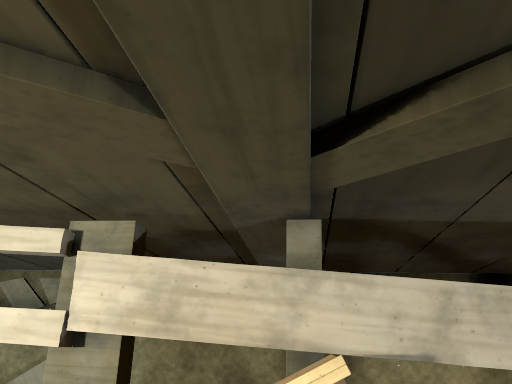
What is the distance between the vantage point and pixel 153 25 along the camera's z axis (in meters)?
0.256

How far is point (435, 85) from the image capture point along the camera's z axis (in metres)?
0.361

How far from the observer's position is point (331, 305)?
0.545m

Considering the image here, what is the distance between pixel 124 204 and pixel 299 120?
0.447 m

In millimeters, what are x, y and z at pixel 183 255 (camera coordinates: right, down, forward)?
(-189, 165, 1132)

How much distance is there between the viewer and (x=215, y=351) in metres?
1.290

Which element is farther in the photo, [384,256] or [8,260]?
[8,260]

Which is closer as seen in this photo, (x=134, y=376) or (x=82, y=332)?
(x=82, y=332)

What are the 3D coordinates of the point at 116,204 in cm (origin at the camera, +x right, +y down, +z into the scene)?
(-23.1, 2.1, 72.0)

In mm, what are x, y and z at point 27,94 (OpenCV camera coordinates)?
(-181, -77, 345)

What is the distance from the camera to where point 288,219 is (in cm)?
62.5

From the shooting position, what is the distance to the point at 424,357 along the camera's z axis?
0.514 metres

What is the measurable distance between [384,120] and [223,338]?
0.333 metres

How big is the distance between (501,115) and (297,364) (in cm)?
37.9

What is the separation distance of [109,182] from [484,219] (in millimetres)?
620

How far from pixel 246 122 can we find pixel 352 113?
11.6 centimetres

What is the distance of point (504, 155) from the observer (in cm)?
50.1

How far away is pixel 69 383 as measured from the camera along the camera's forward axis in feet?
1.917

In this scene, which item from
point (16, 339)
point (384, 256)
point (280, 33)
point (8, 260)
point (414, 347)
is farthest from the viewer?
point (8, 260)

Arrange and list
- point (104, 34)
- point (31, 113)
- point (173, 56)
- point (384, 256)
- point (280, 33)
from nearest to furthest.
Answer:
point (280, 33) < point (173, 56) < point (104, 34) < point (31, 113) < point (384, 256)

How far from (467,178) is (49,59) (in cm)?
50.4

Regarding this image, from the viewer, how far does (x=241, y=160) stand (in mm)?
441

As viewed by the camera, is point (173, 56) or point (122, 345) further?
point (122, 345)
